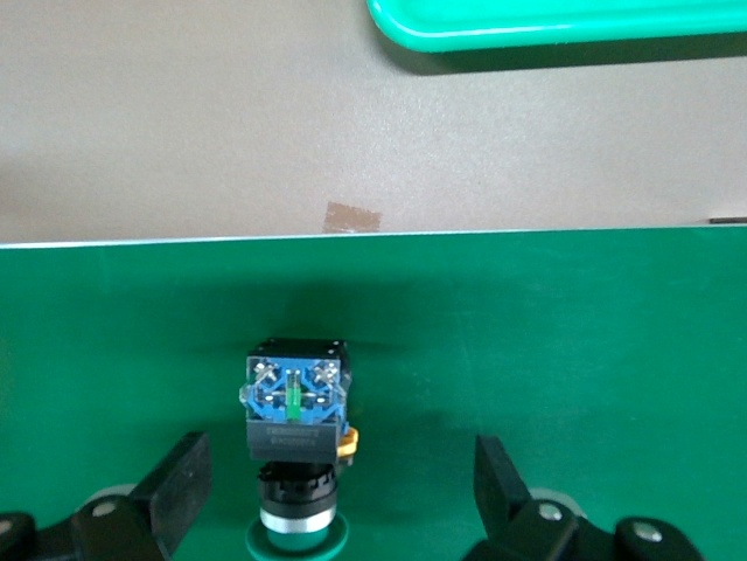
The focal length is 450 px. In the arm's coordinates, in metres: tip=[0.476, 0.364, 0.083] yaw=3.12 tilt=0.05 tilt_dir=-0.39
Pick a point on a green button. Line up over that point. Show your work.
Green button: at (293, 444)
Spot straight below the gripper: (346, 446)
Offset right in the image ≈ -0.016 m
Offset up in the image ≈ 0.007 m
Image right, in the arm's axes = (cos(yaw), sin(yaw)) = (cos(3.12), sin(3.12)) = (-1.000, 0.022)
Image up, in the arm's axes = (-sin(yaw), cos(yaw)) = (-0.022, -1.000)
Move = offset right * image right + offset up * image up = -0.016 * (-1.000, 0.022) + 0.007 * (-0.022, -1.000) = (0.016, -0.007) m
Target = tip + move = (0.476, 0.364) + (0.016, -0.007) = (0.492, 0.357) m
Length of the move = sqrt(0.016^2 + (-0.007)^2) = 0.017 m
Lined up before moving (within 0.02 m)? 0.017 < 0.02, so yes
